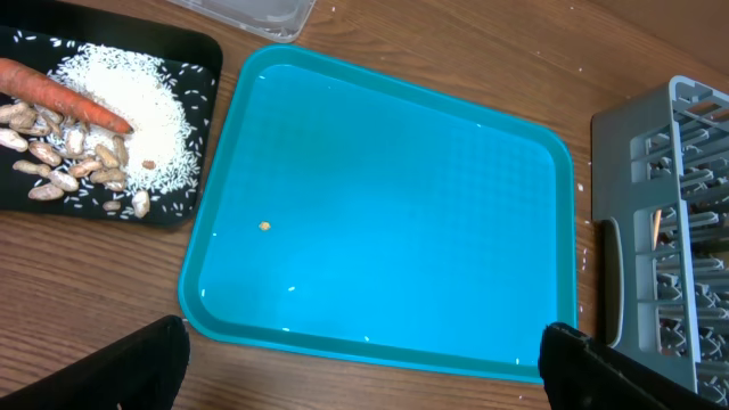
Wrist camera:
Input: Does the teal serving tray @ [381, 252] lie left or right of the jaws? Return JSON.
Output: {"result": "right"}
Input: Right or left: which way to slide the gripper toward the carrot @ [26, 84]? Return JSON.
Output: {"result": "left"}
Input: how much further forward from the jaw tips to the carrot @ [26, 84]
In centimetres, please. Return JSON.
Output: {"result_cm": 23.6}
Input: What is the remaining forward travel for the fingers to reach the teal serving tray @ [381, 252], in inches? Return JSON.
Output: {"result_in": 9.8}
